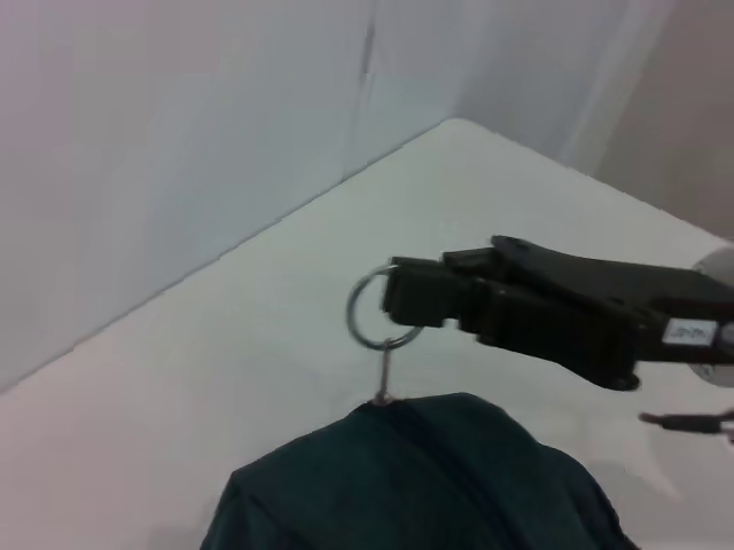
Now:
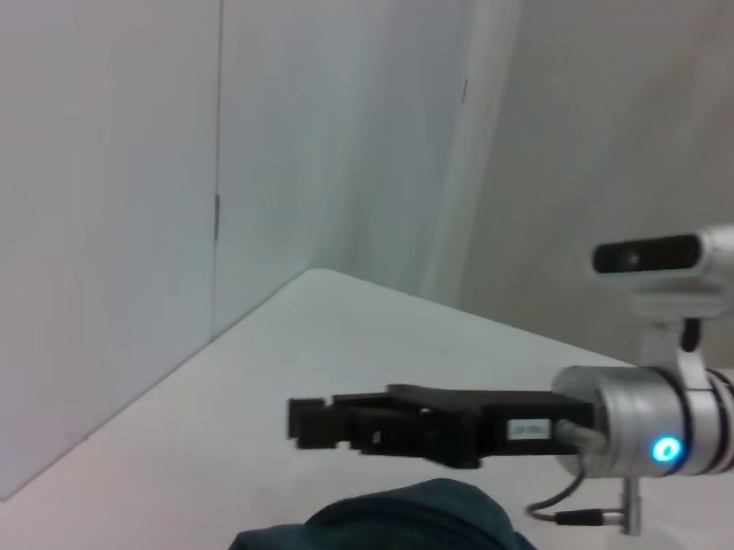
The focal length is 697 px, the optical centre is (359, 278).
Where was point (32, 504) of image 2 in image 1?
[167, 310]
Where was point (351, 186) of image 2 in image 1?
[510, 30]
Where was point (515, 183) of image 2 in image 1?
[694, 46]
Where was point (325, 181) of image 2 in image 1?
[483, 22]
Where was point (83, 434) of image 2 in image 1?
[216, 254]
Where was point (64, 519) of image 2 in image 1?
[194, 329]
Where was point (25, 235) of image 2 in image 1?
[179, 52]
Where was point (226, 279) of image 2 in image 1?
[365, 119]
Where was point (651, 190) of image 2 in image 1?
out of view
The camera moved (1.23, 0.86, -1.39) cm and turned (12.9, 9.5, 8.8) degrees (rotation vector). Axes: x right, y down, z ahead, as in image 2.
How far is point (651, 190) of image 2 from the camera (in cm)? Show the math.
In image 1: out of view, so can't triangulate
Depth by eye ≈ 141.6 cm
